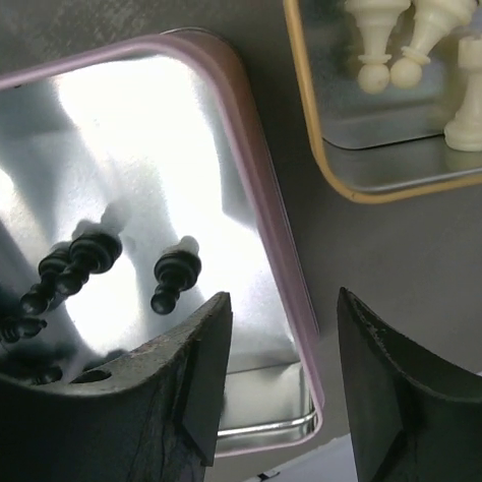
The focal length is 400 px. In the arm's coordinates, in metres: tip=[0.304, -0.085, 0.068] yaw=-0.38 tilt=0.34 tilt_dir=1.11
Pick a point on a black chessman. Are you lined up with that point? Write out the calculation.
Black chessman: at (95, 251)
Going straight down, the gripper lands at: (284, 297)
Error right in the picture ≈ -0.089 m
Error up in the picture ≈ -0.004 m
Picture right, in the arm's axes = (cos(yaw), sin(yaw)) = (cos(-0.38), sin(-0.38)) = (0.929, -0.371)
Picture up, in the arm's axes = (-sin(yaw), cos(yaw)) = (0.371, 0.929)
Move = error right × picture right + error up × picture up = -0.089 × (0.929, -0.371) + (-0.004) × (0.371, 0.929) = (-0.084, 0.029) m
New position = tip + move = (0.304, -0.085) + (-0.084, 0.029) = (0.220, -0.056) m
Distance to move = √((-0.084)² + 0.029²) = 0.089 m
Lined up (within 0.02 m)? 0.089 ≥ 0.02, so no
